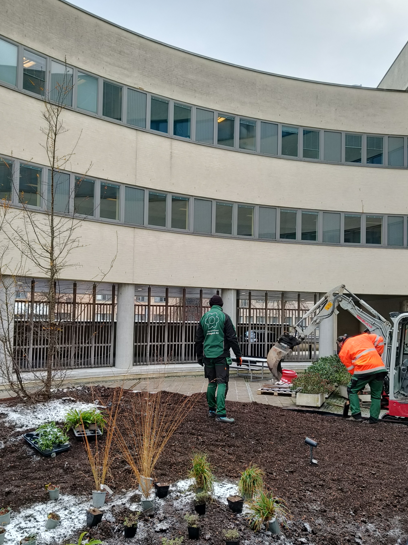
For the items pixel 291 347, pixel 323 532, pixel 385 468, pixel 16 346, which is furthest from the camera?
pixel 291 347

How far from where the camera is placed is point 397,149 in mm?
21061

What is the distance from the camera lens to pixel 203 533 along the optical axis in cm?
445

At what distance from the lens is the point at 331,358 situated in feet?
43.1

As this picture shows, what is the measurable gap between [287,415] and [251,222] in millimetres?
10291

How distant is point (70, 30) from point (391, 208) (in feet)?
42.6

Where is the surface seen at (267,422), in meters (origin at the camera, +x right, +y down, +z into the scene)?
(1.06, 2.51, 8.97)

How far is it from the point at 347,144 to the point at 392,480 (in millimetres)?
16428

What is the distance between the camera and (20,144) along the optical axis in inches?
558

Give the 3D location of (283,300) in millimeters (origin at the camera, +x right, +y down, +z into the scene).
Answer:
(2972, 1036, 20239)

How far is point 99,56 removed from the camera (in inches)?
639

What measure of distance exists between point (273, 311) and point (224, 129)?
268 inches

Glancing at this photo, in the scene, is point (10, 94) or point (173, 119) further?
point (173, 119)

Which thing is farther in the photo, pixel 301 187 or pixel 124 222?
pixel 301 187

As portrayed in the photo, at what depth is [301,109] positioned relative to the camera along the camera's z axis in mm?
20333

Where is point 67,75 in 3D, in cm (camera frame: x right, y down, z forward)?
(-394, -566, 1553)

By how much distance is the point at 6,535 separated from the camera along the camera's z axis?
460 centimetres

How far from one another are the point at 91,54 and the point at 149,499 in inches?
564

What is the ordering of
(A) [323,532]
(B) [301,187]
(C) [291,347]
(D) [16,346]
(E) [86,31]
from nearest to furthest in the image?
(A) [323,532] → (D) [16,346] → (C) [291,347] → (E) [86,31] → (B) [301,187]

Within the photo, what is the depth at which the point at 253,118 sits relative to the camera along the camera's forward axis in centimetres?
1960

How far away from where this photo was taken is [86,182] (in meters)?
15.8

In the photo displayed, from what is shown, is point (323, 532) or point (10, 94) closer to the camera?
point (323, 532)

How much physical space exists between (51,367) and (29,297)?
22.1ft
